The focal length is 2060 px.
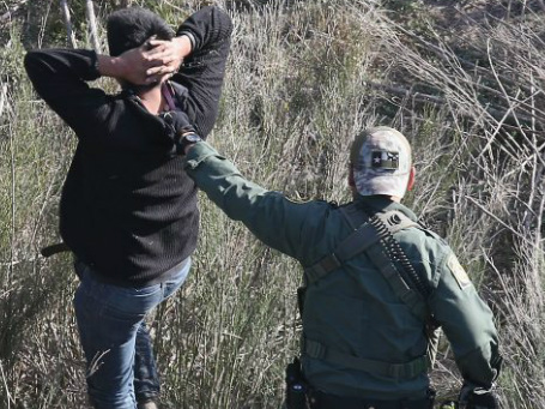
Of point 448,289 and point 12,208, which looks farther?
point 12,208

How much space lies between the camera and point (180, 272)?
22.5ft

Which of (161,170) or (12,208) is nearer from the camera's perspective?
(161,170)

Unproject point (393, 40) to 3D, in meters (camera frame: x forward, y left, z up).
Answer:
(10.64, -0.62, 0.85)

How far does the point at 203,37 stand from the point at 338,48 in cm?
579

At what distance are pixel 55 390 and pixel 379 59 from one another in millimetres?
6653

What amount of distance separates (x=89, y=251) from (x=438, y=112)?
5.64 meters

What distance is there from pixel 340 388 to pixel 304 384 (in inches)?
7.1

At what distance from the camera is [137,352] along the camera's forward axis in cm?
739

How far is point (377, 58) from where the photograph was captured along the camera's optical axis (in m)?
13.4

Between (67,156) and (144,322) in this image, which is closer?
(144,322)

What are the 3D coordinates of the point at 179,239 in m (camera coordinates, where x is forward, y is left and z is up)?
(6.70, 0.30, -0.11)

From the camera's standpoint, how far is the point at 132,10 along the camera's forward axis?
21.0 ft

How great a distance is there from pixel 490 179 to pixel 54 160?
8.53ft

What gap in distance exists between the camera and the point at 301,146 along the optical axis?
985cm

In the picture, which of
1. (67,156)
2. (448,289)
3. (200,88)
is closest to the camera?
(448,289)

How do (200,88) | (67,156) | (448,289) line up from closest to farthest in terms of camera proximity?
(448,289)
(200,88)
(67,156)

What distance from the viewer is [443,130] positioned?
11486 mm

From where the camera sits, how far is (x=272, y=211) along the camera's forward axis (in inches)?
225

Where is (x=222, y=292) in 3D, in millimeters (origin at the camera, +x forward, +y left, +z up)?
(7158, 175, -304)

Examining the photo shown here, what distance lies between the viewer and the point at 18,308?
25.5ft

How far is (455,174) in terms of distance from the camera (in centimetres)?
1113

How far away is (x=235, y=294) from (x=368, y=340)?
5.64ft
